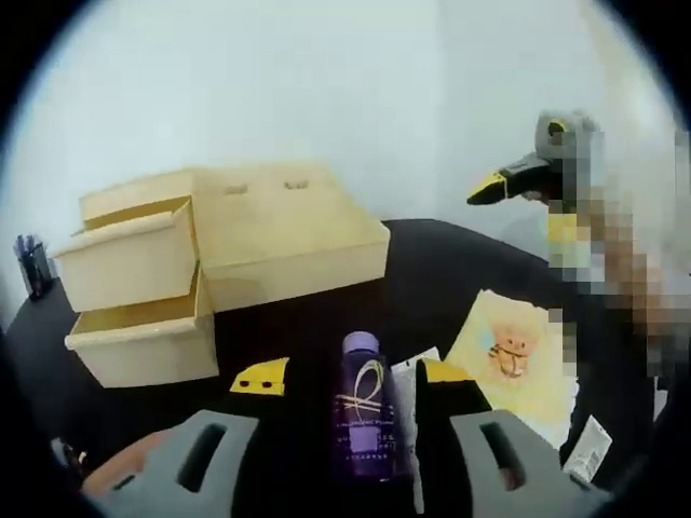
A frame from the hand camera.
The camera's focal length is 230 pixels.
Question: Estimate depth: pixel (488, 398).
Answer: 4.3 in

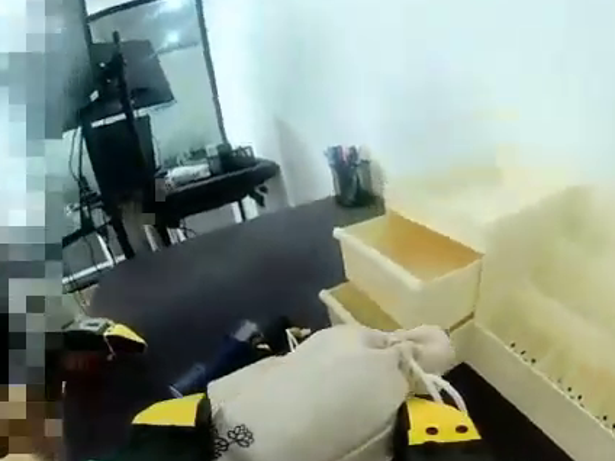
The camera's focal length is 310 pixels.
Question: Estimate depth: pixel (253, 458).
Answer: 3.0 in

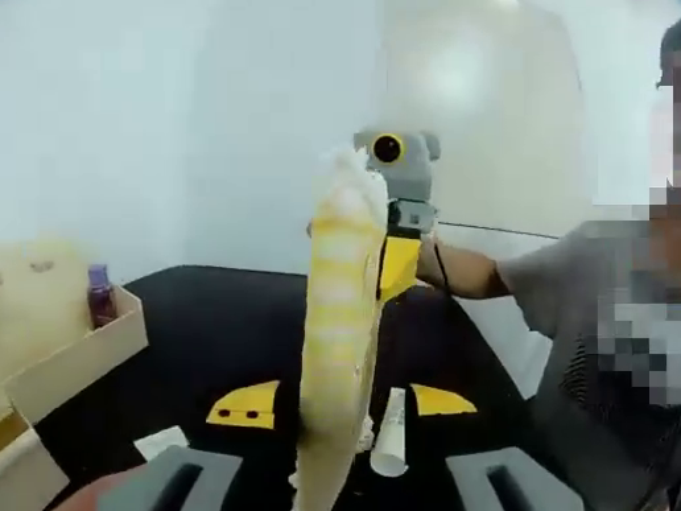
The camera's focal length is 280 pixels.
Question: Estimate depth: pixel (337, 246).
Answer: 3.3 in

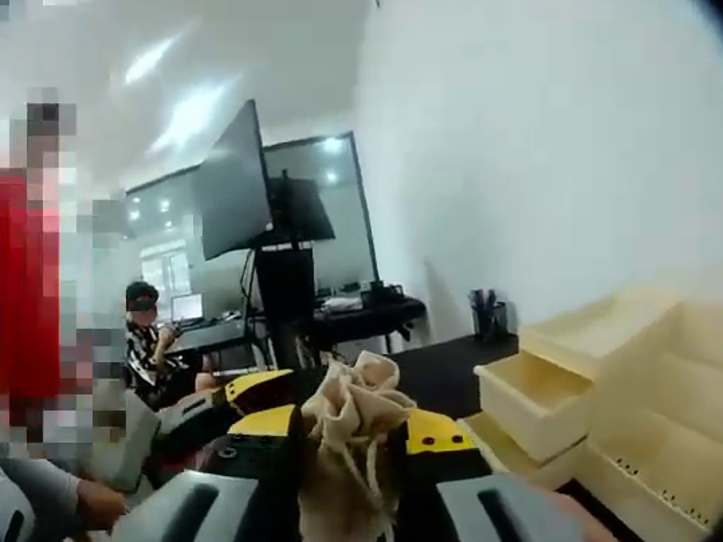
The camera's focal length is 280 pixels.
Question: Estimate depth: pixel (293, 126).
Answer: 95.2 in

